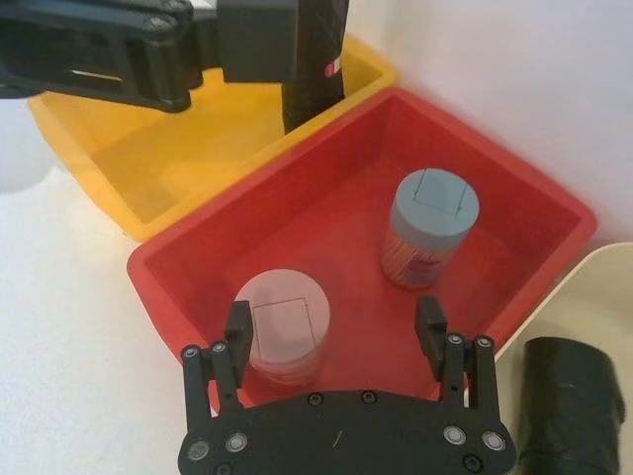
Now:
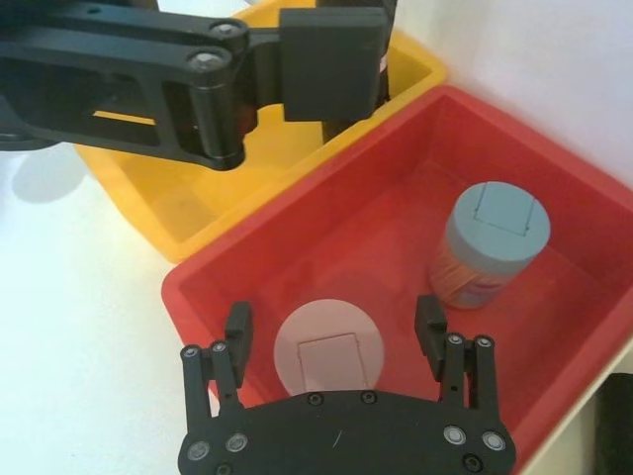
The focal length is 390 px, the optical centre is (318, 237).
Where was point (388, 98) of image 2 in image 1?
[343, 96]
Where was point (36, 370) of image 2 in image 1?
[0, 352]
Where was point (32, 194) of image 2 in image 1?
out of view
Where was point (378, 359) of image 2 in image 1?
[325, 320]
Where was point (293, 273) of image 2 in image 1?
[255, 258]
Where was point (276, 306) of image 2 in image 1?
[239, 287]
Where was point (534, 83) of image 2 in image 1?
[470, 86]
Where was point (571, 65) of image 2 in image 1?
[498, 70]
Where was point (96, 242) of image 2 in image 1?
[64, 230]
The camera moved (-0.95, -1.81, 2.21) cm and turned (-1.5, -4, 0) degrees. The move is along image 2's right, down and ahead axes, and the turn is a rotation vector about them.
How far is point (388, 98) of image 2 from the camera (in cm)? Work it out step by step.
Match in image 1: (343, 96)
Lens distortion: small
Corrected for the turn = (343, 96) rotated by (1.5, 4, 0) degrees = (371, 83)
Shift in x = 371 - 388 = -17 px
Pixels from centre = 371 - 318 = 53 px
Depth = (focal length * move right - pixels from centre * move ahead) / shift = (390 * (-0.95) - 53 * 2.21) / (-17) = (-370.5 - 117.13) / (-17) = -487.63 / (-17) = 28.7 cm
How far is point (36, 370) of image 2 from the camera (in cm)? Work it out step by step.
Match in image 1: (0, 352)
Lens distortion: small
Corrected for the turn = (0, 352) rotated by (1.5, 4, 0) degrees = (45, 335)
Shift in y = 335 - 370 = -35 px
Pixels from centre = 335 - 237 = 98 px
Depth = (focal length * move down - pixels from centre * move ahead) / shift = (390 * (-1.81) - 98 * 2.21) / (-35) = (-705.9 - 216.58) / (-35) = -922.48 / (-35) = 26.4 cm
